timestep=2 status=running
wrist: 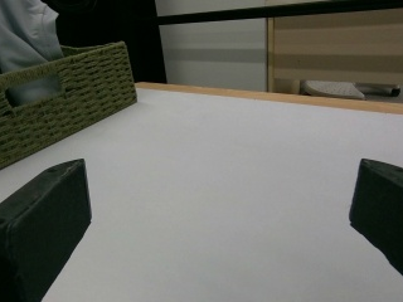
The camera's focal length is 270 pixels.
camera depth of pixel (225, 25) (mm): 1568
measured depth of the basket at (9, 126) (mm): 375
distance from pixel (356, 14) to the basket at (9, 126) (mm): 1378
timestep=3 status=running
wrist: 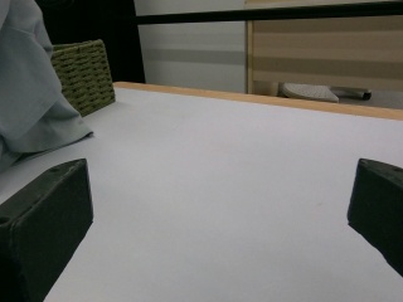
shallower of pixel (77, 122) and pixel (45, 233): pixel (45, 233)
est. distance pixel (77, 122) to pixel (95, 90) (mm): 116
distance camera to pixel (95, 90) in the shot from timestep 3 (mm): 504
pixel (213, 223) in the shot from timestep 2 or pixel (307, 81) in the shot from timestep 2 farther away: pixel (307, 81) in the shot from timestep 2
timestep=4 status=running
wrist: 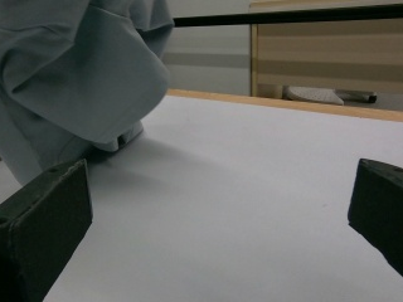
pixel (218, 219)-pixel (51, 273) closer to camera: pixel (51, 273)
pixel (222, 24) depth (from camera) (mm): 1230
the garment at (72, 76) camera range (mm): 238
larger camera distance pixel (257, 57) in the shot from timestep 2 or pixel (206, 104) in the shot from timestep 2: pixel (257, 57) in the shot from timestep 2
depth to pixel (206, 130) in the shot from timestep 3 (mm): 407
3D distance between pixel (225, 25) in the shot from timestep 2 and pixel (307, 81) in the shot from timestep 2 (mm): 598
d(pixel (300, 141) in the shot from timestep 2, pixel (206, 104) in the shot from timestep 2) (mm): 208
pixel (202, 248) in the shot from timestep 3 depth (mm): 221
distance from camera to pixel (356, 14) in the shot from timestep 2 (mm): 1206
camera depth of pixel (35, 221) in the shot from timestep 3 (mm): 65
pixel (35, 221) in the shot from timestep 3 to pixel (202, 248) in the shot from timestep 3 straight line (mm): 173
